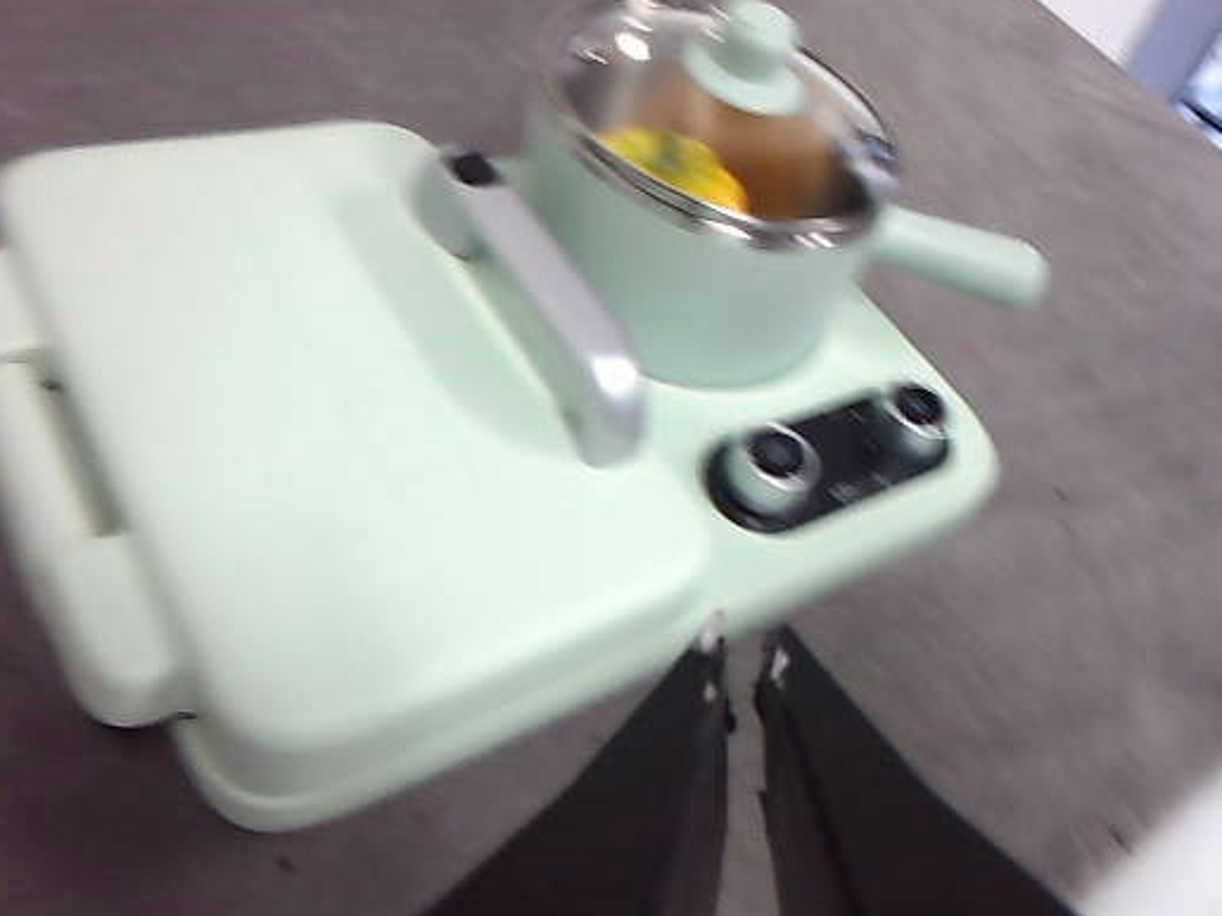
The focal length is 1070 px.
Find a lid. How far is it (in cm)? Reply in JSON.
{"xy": [677, 134], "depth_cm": 49.1}
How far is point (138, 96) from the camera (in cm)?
55.6
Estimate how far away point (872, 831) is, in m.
0.080
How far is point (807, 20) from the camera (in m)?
0.876
